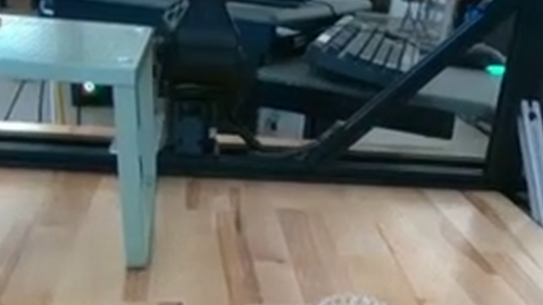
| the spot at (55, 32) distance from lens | 57.1 cm |
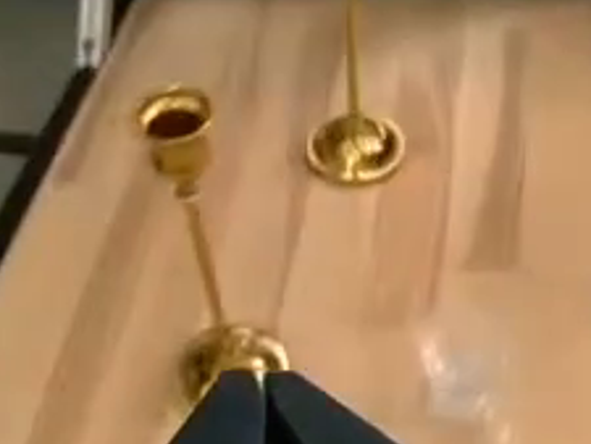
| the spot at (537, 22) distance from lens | 65.8 cm |
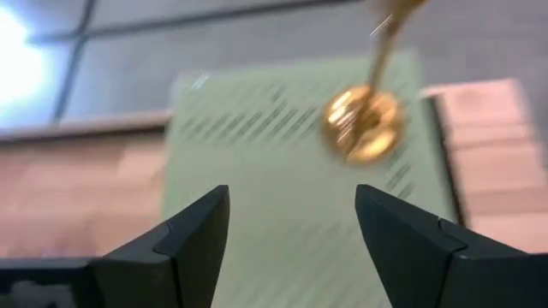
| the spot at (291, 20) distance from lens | 156.2 cm |
